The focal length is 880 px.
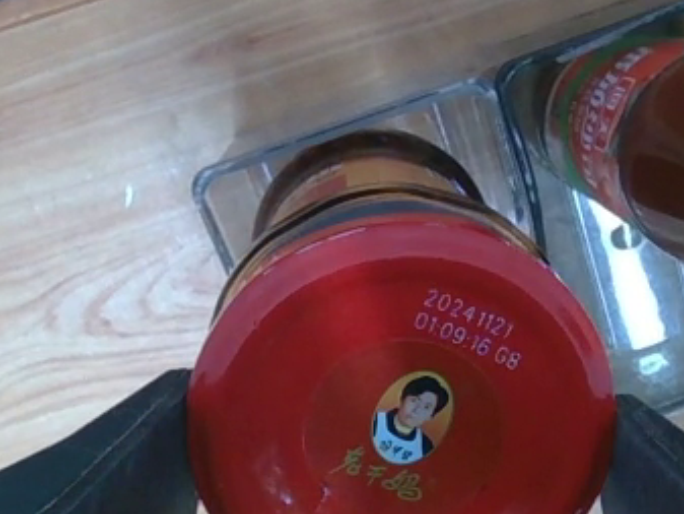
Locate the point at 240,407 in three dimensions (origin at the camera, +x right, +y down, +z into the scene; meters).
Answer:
(-0.014, 0.022, 0.129)

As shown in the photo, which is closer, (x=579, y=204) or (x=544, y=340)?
(x=544, y=340)

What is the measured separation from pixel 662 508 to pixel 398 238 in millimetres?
50

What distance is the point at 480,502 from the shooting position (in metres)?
0.132

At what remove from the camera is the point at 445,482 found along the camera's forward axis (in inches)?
5.17

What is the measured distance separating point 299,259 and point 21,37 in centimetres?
18.7

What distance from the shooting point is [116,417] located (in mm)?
118

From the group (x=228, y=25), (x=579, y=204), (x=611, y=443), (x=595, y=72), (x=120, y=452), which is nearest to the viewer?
(x=120, y=452)

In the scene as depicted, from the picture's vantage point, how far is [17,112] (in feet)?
0.920

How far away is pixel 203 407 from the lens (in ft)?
0.424

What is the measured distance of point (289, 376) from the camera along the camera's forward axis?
128mm

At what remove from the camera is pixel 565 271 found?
0.995 feet

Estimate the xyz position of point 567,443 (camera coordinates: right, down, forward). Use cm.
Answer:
(3.4, 2.8, 12.9)

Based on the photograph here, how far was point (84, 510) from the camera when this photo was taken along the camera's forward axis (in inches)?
3.55

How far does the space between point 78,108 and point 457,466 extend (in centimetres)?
19.6

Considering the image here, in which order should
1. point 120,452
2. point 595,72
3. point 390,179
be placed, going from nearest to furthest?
point 120,452 → point 390,179 → point 595,72

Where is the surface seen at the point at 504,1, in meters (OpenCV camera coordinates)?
(0.052, -0.081, 0.276)

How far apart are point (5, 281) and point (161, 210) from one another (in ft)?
0.189

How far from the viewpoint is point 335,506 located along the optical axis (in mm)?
132

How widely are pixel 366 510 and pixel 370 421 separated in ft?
0.048

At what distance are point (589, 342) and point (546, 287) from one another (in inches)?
0.43

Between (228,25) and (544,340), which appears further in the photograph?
(228,25)

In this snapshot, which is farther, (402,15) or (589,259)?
(589,259)
